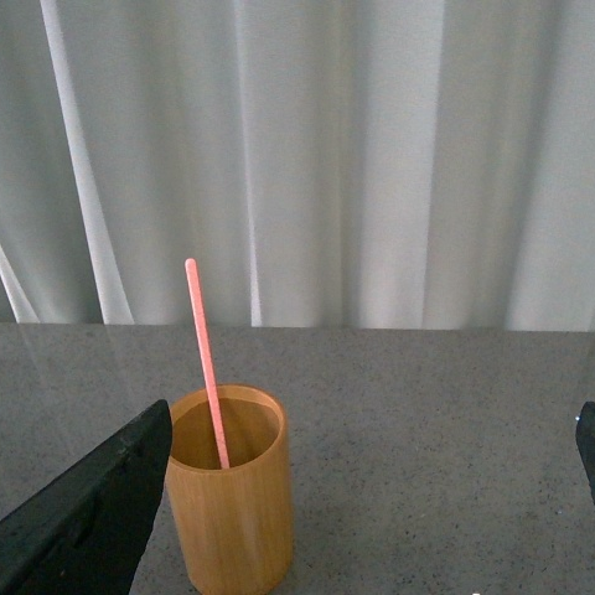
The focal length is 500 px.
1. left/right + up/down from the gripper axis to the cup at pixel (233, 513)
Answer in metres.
left by 0.062 / down by 0.185
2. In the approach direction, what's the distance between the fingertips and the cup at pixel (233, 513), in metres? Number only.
0.114
